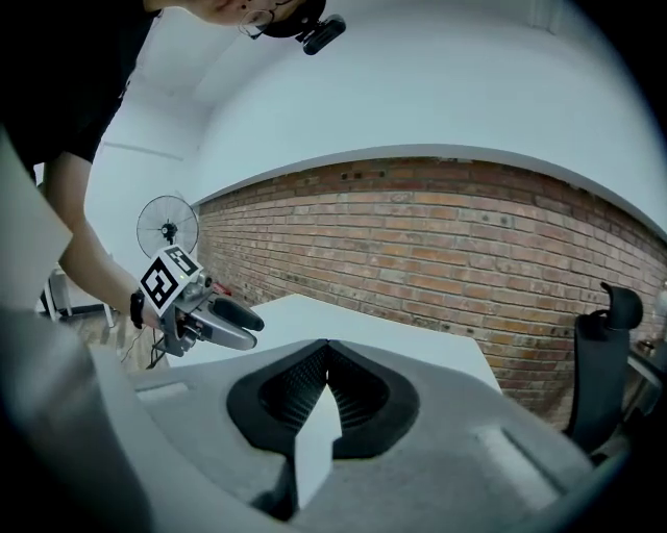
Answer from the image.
Give me the range from the camera to the spot at (437, 216).
Estimated at 56.4 centimeters.
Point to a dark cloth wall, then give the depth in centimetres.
The camera can't see the dark cloth wall from here.
Point to a brick wall.
(439, 240)
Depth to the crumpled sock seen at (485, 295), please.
I don't see the crumpled sock anywhere in the frame.
